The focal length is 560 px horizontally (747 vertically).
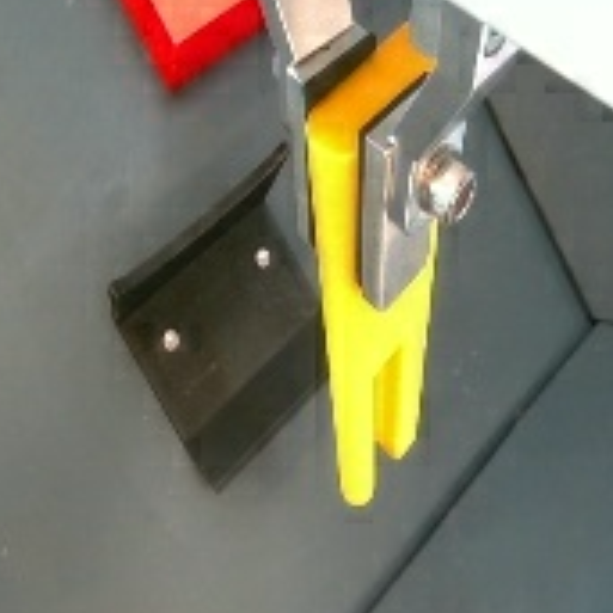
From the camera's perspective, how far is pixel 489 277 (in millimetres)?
458

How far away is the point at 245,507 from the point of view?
14.71 inches

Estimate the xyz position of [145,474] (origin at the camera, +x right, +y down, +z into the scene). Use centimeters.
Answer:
(-10.3, 8.1, 35.8)

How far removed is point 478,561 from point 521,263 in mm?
195

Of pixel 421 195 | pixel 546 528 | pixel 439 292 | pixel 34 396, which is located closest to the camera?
pixel 421 195

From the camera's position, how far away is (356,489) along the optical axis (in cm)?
22.7

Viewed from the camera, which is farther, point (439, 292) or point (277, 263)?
point (439, 292)

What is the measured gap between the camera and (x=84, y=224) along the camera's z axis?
14.58 inches

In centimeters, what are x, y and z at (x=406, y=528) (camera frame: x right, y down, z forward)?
(7.5, 12.4, 40.6)

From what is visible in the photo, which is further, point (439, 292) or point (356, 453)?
point (439, 292)

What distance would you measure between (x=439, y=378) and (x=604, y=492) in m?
0.13

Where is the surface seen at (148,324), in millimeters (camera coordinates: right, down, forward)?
(-101, 9, 366)

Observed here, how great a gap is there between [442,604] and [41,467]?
0.27 metres

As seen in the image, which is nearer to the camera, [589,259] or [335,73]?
[335,73]

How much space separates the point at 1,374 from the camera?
13.51 inches

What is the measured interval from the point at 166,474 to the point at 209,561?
5.1cm

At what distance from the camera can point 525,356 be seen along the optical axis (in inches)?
18.04

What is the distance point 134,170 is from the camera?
1.263 feet

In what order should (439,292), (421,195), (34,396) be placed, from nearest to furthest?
(421,195) → (34,396) → (439,292)

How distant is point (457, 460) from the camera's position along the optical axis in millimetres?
426

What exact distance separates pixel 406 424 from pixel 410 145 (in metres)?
0.12

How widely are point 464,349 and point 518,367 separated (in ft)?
0.17

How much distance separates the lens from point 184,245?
32.9 centimetres
